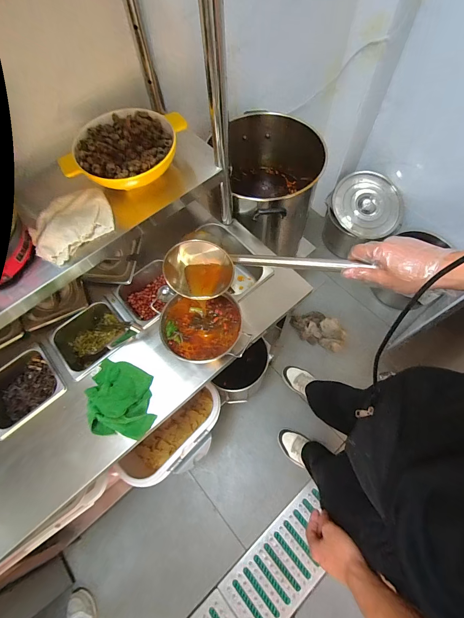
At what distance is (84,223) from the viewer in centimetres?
60.7

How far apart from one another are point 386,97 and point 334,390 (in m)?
1.209

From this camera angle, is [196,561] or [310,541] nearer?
[310,541]

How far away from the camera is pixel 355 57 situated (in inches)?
41.97

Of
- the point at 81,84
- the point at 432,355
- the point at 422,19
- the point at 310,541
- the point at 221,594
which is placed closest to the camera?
the point at 310,541

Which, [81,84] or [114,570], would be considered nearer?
[81,84]

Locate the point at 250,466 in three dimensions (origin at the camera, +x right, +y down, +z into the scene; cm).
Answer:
(8.2, 68.4, 128.5)

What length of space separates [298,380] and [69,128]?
1.211 m

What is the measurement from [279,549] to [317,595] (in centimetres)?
18.8

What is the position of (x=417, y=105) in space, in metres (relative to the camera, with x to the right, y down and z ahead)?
(0.761, -0.834, 1.213)

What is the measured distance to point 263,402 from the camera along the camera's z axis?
1.343 meters

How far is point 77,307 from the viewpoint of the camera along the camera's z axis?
79.1cm

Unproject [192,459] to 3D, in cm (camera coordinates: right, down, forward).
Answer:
(-12.4, 46.7, 91.8)

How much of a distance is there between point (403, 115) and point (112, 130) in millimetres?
1240

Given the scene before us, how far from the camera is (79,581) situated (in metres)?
1.129

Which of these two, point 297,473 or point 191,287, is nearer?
point 191,287

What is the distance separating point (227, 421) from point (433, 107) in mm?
1579

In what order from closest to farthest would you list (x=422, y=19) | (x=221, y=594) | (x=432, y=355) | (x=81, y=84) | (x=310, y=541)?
(x=310, y=541) < (x=81, y=84) < (x=422, y=19) < (x=221, y=594) < (x=432, y=355)

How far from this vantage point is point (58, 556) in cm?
111.3

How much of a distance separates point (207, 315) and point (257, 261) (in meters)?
0.192

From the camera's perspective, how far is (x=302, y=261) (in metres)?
0.535

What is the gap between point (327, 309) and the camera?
1.504 m

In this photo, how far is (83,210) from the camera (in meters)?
0.621
